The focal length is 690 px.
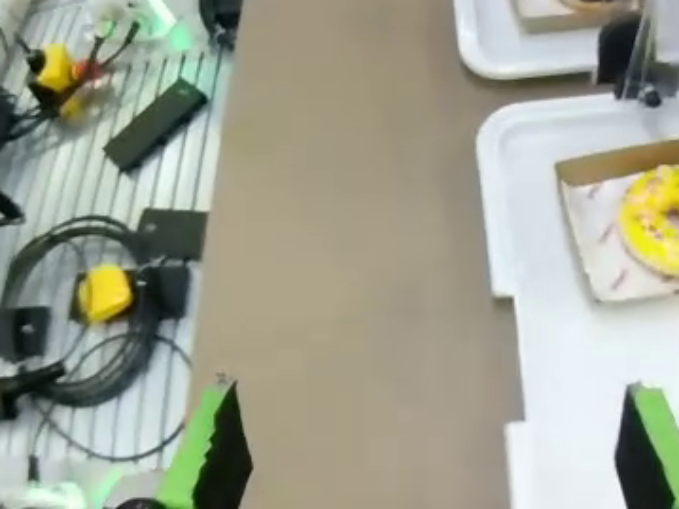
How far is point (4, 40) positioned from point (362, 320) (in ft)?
2.85

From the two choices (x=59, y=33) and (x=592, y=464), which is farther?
(x=59, y=33)

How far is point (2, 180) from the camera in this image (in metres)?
0.93

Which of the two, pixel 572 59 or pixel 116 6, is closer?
pixel 572 59

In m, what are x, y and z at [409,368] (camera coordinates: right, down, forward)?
(0.053, 0.088, 0.521)

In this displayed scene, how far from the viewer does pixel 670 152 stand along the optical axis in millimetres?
517

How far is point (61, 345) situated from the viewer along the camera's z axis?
0.77 m

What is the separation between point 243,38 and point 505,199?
36.5cm

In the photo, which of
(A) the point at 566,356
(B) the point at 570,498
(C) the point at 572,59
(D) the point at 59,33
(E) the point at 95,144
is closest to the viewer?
(B) the point at 570,498

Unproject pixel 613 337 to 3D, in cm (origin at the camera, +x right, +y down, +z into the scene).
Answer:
(20.4, 6.5, 48.3)

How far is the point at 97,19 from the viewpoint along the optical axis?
3.115ft

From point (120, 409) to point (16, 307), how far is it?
203 mm

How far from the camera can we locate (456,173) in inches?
23.22

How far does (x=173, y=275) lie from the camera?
768mm

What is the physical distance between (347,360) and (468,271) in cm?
12.0

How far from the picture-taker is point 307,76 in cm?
68.2

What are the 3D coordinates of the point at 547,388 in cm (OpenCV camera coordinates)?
(15.0, 10.0, 47.9)

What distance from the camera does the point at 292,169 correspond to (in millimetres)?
631

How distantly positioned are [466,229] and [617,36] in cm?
21.5

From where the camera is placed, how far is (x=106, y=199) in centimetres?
86.2

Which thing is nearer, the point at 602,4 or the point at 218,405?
the point at 218,405

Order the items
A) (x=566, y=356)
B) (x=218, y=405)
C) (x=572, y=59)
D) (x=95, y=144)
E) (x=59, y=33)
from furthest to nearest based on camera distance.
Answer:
(x=59, y=33) > (x=95, y=144) > (x=572, y=59) > (x=566, y=356) > (x=218, y=405)

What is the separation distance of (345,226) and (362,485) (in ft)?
0.72
